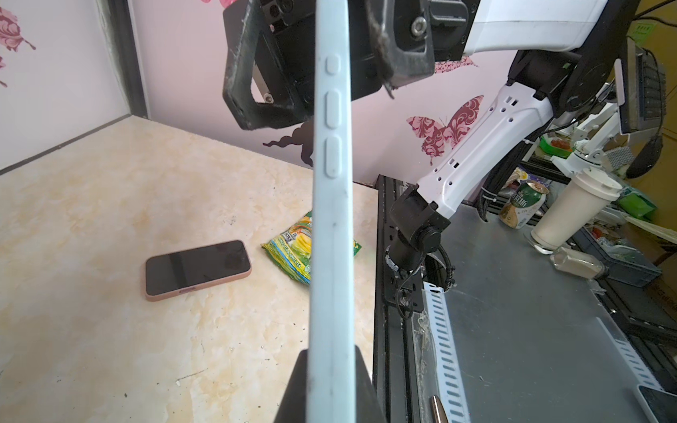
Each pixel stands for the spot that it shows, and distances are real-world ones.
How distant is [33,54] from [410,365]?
34.83 inches

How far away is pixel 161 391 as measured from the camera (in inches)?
11.57

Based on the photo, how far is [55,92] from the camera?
55.6 centimetres

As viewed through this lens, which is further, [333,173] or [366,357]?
[366,357]

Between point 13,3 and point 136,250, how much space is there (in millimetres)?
499

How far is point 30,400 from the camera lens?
259 millimetres

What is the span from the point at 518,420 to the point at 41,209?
0.788 meters

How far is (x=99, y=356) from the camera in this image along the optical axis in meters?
0.301

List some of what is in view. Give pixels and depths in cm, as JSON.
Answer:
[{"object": "pink-cased handset", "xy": [198, 269], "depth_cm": 40.6}]

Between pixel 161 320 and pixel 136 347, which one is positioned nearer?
pixel 136 347

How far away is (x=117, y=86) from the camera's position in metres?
0.702

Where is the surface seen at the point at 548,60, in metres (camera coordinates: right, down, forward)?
(0.262, -0.177, 0.351)

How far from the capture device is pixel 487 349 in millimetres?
446

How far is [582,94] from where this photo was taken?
0.347 meters

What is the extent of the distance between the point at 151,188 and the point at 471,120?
0.745 meters

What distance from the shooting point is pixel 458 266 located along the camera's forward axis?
0.581 meters

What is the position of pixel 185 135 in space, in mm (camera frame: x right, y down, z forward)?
(-413, -192, 701)

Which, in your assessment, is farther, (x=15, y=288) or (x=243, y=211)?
(x=243, y=211)
